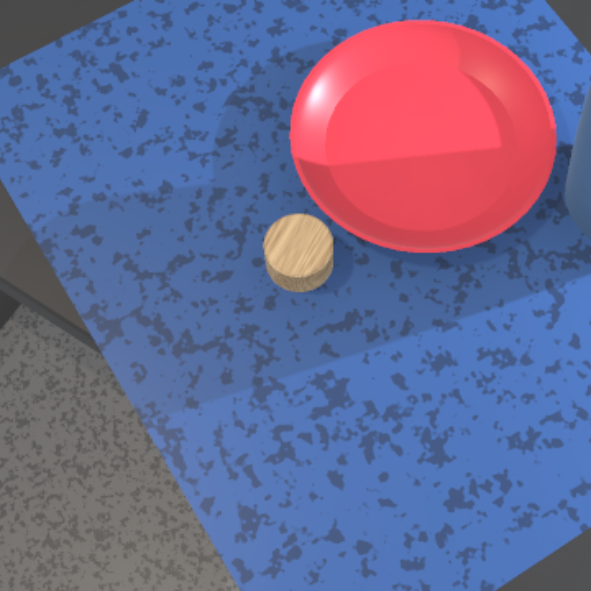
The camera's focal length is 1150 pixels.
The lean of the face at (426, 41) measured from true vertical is 52 degrees.
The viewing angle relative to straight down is 22 degrees.
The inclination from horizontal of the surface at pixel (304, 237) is 0 degrees.
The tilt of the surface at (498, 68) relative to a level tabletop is 38 degrees.
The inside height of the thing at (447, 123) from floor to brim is 1.5 centimeters.
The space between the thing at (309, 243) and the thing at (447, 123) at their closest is 0.6 centimeters.
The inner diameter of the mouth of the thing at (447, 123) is 15.6 centimeters.
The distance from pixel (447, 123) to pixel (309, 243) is 12.6 centimeters.
